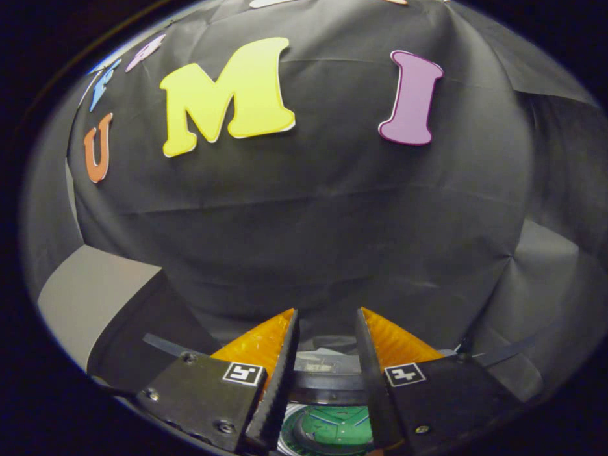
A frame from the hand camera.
Operator: Depth order question: does the black cloth wall at (333, 241) come after the spot at pixel (433, 355) going away from the camera? Return a boolean.
Robot: true
Operator: How far from the camera would you say the spot at pixel (451, 220) is, in centimetres?
Robot: ~46.0 centimeters
Operator: How far is the spot at pixel (181, 134) from where the picture was taken, in centimetres?
Robot: ~43.0 centimeters
Operator: Distance from the black cloth wall at (333, 241) to the spot at pixel (451, 220), in centimetres?
Robot: ~33.6 centimeters
Operator: Along the viewing direction, how far away is the spot at pixel (215, 282), in centimetres?
Robot: ~68.2 centimeters
Operator: For this image, determine the depth of the spot at pixel (469, 253). Answer in centimetres.
Robot: ~45.8 centimeters
